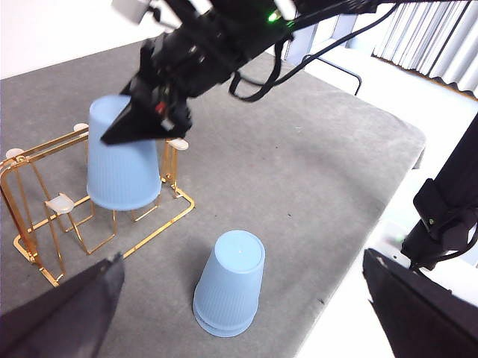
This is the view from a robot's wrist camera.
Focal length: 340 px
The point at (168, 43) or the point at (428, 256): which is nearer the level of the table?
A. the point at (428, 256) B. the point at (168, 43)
A
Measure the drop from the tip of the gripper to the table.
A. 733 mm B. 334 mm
B
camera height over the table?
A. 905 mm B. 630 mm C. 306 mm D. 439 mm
D
